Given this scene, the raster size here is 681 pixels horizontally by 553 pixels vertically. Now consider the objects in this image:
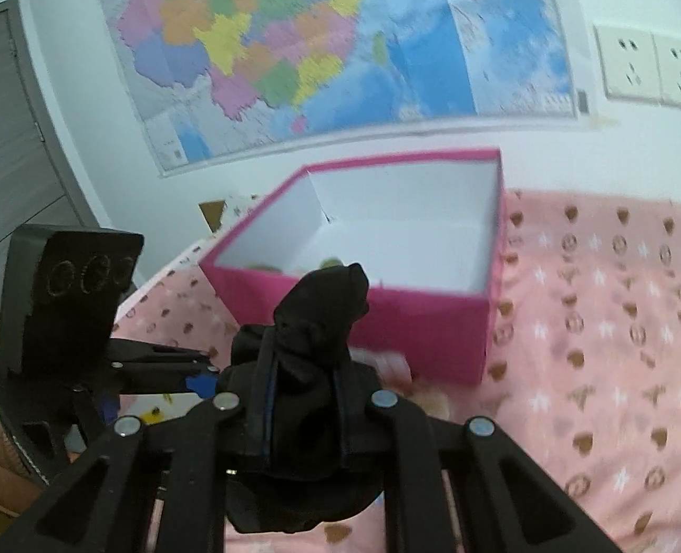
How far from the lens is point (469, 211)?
15.75 inches

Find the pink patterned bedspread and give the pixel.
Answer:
[604, 357]

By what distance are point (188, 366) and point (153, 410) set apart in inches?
6.13

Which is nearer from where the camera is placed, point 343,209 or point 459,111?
point 459,111

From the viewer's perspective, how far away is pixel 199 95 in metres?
0.522

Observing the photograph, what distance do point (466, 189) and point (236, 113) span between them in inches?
16.29

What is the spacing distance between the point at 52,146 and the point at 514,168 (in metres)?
1.637

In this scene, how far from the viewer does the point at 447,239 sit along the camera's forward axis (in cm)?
40.1

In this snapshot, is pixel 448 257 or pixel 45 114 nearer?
pixel 448 257

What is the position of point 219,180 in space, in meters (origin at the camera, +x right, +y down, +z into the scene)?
(-0.262, -0.210, 0.655)

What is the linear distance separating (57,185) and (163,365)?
4.790ft

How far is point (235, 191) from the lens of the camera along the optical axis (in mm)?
651

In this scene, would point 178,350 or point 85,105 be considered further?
point 85,105

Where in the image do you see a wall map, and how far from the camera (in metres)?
(316, 33), 0.354 metres

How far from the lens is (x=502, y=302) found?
0.997ft

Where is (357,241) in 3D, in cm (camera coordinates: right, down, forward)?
(2.4, -5.0, 46.1)

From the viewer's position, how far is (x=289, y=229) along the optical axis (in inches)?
18.01

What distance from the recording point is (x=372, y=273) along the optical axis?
39.5cm

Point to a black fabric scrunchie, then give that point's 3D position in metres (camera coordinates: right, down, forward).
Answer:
[310,342], at (-0.009, 0.021, 0.102)

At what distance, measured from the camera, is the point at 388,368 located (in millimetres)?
220
